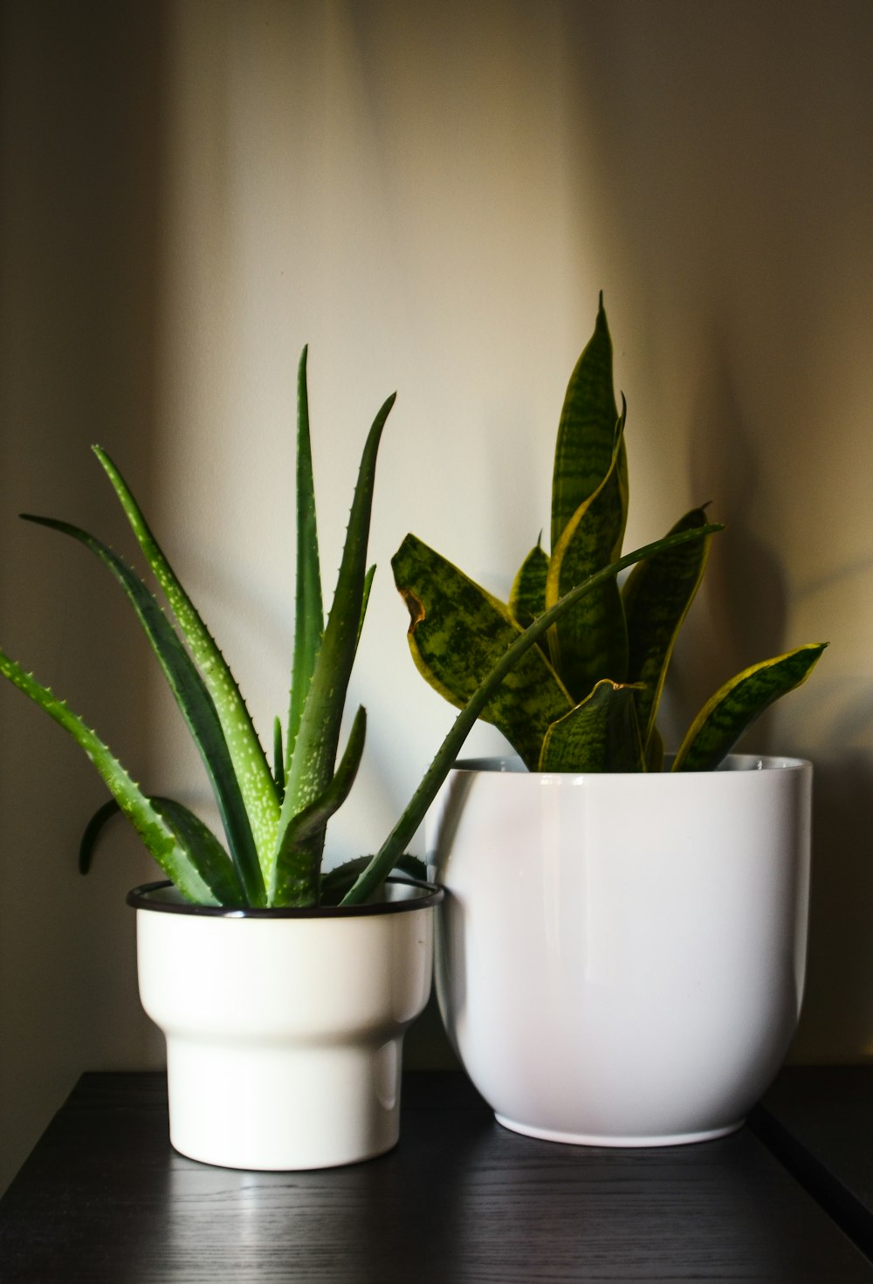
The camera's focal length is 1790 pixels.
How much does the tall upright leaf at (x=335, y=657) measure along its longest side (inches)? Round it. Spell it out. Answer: nine inches
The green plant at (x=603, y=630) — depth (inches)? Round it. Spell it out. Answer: thirty-five inches
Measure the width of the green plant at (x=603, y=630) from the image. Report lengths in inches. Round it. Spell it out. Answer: eight inches
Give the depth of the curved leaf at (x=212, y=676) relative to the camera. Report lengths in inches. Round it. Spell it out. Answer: thirty-three inches
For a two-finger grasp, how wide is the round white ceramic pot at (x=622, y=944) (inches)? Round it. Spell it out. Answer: seven inches
